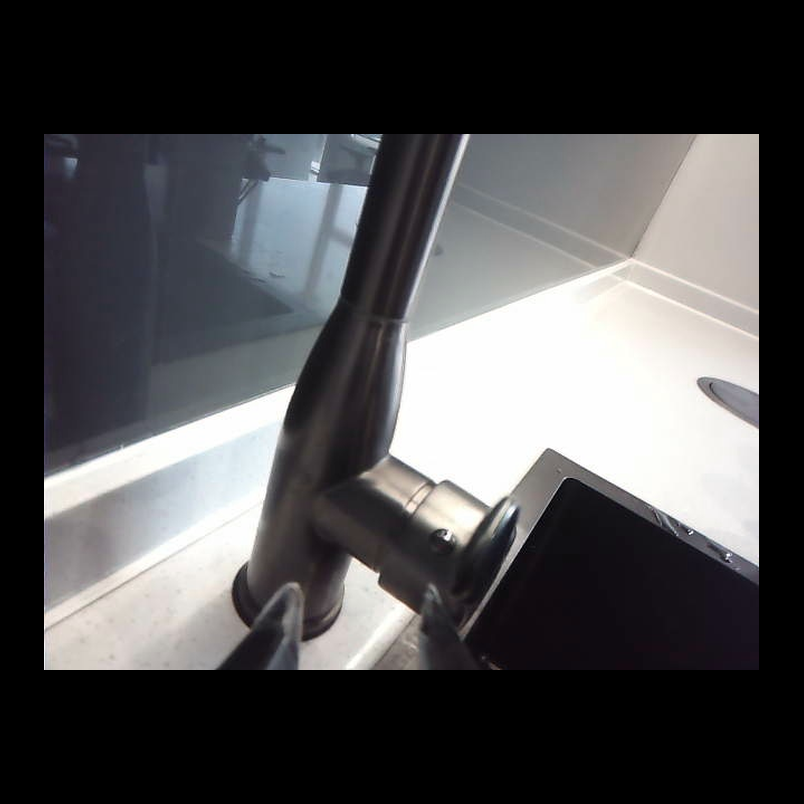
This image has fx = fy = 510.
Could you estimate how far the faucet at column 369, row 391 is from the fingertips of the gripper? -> 8.2cm
